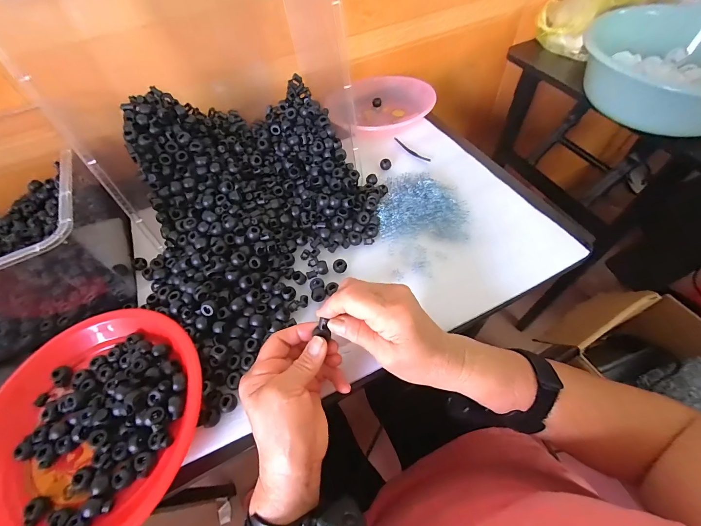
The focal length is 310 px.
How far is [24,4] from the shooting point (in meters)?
0.317

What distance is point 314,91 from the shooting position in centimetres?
46.9

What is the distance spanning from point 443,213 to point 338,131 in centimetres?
22.0

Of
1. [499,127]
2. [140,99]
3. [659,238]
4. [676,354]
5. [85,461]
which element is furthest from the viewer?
[659,238]

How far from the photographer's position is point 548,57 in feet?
2.267

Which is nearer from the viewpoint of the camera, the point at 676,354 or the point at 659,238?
the point at 676,354

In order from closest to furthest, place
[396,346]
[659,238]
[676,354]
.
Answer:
[396,346] → [676,354] → [659,238]

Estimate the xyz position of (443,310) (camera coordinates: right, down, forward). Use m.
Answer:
(0.108, 0.055, 0.363)

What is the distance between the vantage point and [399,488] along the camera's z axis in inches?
15.42

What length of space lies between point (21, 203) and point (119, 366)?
32.9 centimetres

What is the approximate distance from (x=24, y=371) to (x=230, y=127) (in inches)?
15.12

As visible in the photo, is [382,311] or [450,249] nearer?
[382,311]

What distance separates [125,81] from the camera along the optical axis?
40.5 cm

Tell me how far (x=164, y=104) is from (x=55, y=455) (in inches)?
16.22

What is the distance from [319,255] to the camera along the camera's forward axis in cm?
41.1

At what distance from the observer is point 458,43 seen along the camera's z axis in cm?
63.9

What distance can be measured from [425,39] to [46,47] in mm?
595

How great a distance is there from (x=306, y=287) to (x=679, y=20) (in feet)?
2.323

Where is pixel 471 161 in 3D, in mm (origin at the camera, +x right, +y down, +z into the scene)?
(182, -153, 471)

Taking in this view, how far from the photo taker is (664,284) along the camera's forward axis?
3.384 feet

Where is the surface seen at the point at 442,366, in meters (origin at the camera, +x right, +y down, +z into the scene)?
(0.078, 0.088, 0.264)

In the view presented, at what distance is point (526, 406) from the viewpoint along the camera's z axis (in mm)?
274
